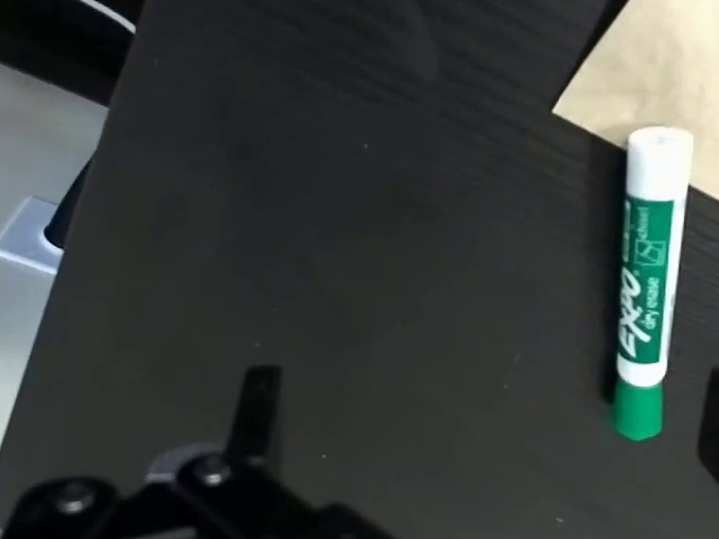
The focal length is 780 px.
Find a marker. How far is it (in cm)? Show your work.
Pixel: (656, 143)
Opposite edges: (620, 280), (675, 285)
Size in the image = sqrt((675 - 620)**2 + (285 - 280)**2) = 55 px
Real size ~ 1.7 cm
Distance = focal length * real size / size in the image = 780 * 1.7 / 55 = 24.1 cm
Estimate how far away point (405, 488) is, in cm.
33.6
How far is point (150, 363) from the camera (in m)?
0.291
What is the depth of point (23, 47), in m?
1.160
